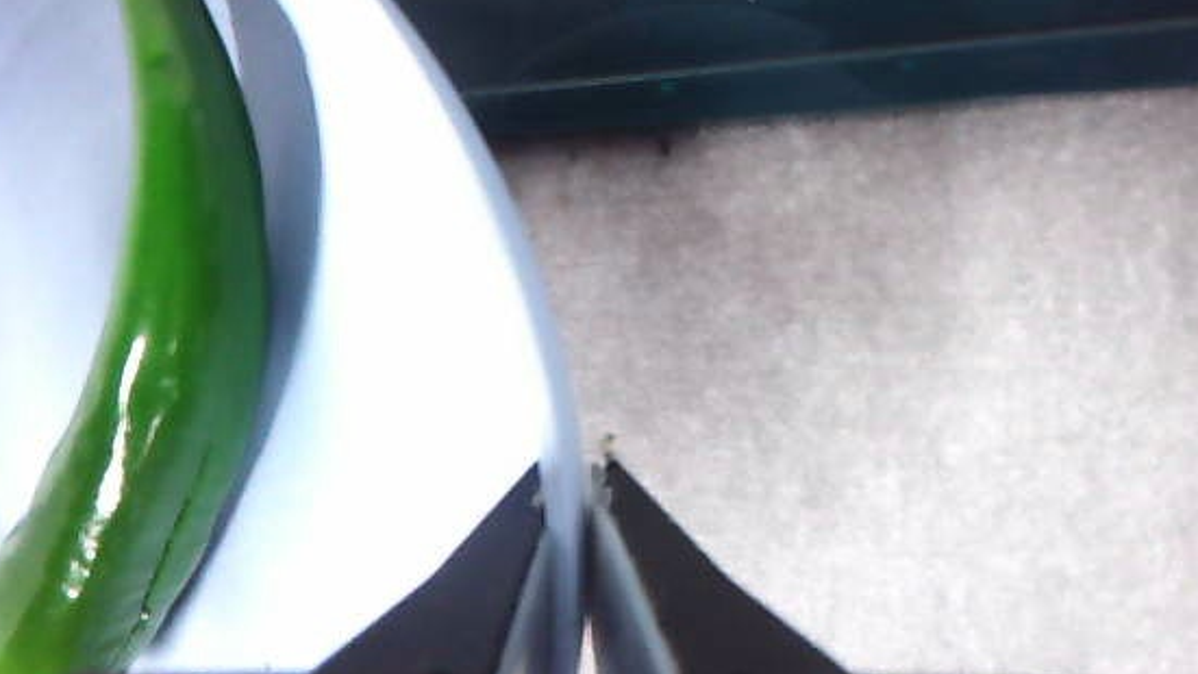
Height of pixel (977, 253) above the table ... 0.000 m
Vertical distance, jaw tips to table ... 0.094 m
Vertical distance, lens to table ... 0.194 m
